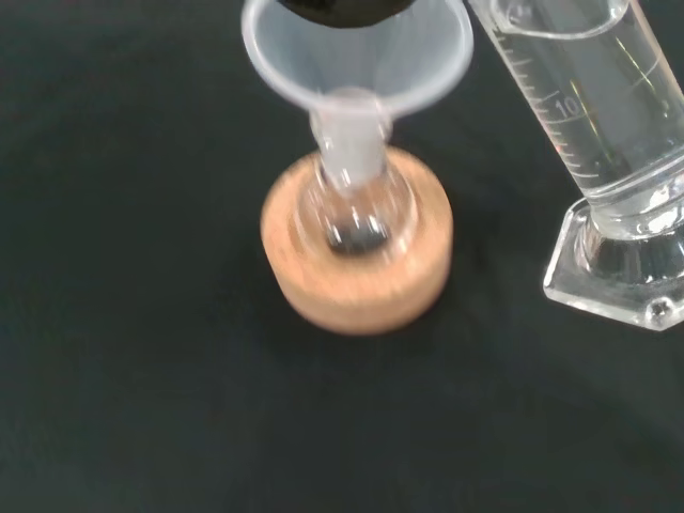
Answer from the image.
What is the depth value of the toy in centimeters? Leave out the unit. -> not in view
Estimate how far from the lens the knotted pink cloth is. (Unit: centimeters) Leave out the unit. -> not in view
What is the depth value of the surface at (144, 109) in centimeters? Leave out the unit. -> 35.1
